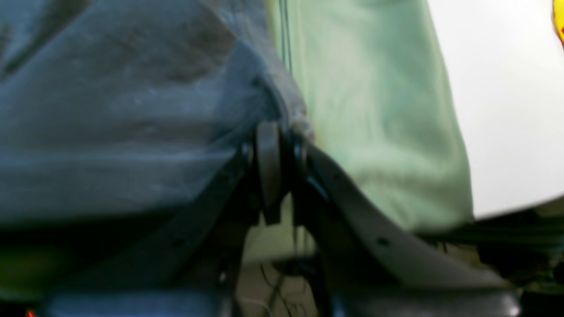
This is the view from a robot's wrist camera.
Operator: Less than 10 cm between the lens and the spot at (449, 86)? (yes/no)
Robot: no
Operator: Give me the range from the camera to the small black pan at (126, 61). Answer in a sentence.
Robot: This image doesn't seem to have a small black pan in it.
Operator: Could you figure out which of the spot at (321, 160) and the spot at (352, 225) is farther away? Answer in a sentence.
Robot: That's the spot at (321, 160).
Operator: Which one is less deep in the scene, the spot at (530, 180) or the green cloth at (374, 110)? Answer in a sentence.
Robot: It's the green cloth at (374, 110).
